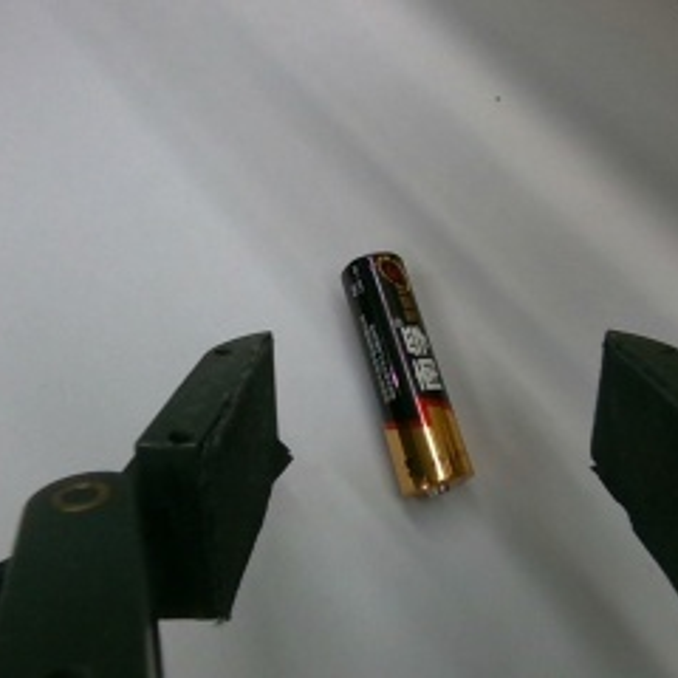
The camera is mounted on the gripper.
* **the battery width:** 1.3 cm.
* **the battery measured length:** 4.9 cm.
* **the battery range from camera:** 11.3 cm.
